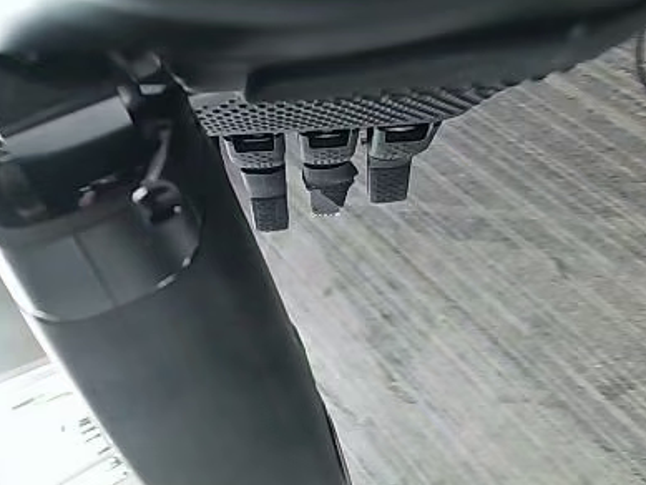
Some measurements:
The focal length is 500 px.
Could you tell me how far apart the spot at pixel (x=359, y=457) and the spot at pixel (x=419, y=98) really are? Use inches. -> 46.2 inches
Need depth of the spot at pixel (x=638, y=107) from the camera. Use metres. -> 0.600 metres, roughly.
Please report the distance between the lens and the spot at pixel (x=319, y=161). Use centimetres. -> It's 16.5 centimetres away.
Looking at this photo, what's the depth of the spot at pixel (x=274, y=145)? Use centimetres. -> Around 14.0 centimetres.
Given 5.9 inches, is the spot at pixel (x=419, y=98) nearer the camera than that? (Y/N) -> Y
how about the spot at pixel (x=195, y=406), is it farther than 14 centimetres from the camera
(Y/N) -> N
